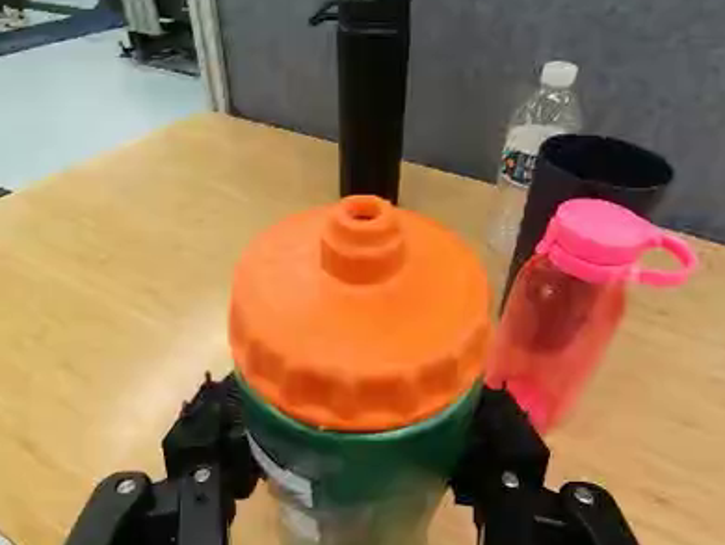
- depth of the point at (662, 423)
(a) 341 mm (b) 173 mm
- a
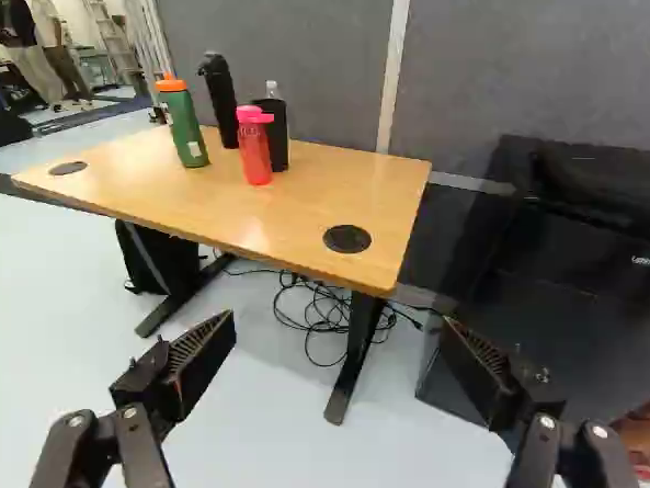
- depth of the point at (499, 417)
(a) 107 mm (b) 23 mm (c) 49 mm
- a
